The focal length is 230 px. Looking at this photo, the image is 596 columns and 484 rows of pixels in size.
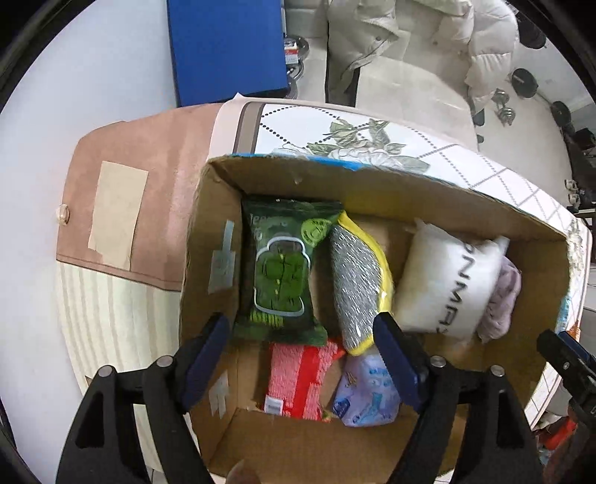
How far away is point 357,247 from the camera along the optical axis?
0.170 metres

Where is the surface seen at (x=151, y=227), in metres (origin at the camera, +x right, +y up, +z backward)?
(-0.170, 0.029, -0.220)

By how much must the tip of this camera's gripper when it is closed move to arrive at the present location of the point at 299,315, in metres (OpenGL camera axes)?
(0.000, -0.012, -0.035)

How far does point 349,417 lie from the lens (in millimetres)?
180

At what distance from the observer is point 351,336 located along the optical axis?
17.0 cm

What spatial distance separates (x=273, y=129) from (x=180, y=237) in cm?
14.9

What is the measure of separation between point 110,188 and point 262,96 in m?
0.419

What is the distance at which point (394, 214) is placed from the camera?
17.9 cm

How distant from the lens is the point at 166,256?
221 mm

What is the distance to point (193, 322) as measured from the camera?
126mm

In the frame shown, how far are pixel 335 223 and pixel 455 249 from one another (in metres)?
0.101

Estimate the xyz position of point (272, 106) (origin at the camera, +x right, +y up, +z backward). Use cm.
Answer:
(-3.0, 16.0, -21.2)

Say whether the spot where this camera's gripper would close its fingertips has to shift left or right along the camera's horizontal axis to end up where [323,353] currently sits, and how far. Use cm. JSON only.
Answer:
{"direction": "right", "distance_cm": 2.1}

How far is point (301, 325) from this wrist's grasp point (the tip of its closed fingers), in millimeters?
46

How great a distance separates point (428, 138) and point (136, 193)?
1.140 feet

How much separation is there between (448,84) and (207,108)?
2.447 ft

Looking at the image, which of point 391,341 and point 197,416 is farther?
point 197,416

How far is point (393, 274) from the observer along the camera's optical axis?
20.8 centimetres

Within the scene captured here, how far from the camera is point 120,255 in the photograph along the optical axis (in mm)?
221

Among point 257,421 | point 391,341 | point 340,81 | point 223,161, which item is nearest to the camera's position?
point 391,341

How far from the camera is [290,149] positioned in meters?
0.213

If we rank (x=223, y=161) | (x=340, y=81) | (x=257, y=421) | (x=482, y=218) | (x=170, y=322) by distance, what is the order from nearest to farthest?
(x=223, y=161)
(x=482, y=218)
(x=257, y=421)
(x=170, y=322)
(x=340, y=81)

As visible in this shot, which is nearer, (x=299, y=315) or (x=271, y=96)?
(x=299, y=315)

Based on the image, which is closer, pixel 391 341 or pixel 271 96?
pixel 391 341

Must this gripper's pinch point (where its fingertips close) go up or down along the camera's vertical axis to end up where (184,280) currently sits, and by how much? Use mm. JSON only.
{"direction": "up", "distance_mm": 20}

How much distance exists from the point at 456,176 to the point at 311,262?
7.91 inches

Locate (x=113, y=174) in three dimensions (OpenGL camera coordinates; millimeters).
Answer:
(-241, 101, -209)
